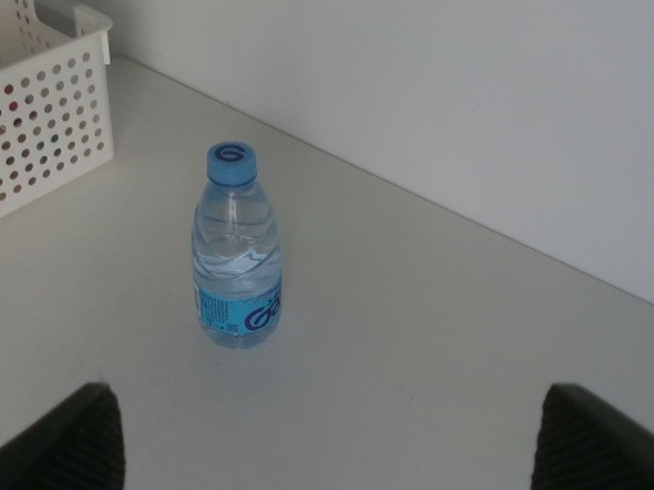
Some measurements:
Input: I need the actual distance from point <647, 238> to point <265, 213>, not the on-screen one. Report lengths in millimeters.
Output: 311 millimeters.
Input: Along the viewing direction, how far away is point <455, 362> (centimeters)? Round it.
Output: 54 centimeters.
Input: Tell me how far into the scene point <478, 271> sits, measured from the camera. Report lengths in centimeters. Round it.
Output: 61 centimeters.
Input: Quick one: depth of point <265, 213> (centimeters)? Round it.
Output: 47 centimeters.
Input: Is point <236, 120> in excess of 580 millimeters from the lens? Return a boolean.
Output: True
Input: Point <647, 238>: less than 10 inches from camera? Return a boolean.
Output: False
